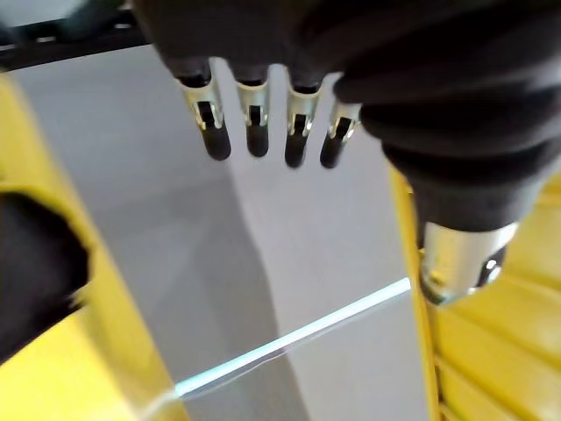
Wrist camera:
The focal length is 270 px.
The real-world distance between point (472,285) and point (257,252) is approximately 25 in.
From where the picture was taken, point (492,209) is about 4 in away.
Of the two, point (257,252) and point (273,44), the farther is point (257,252).
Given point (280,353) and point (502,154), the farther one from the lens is point (280,353).
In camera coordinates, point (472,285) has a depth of 6 in.
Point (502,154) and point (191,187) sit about 27 in from each other.
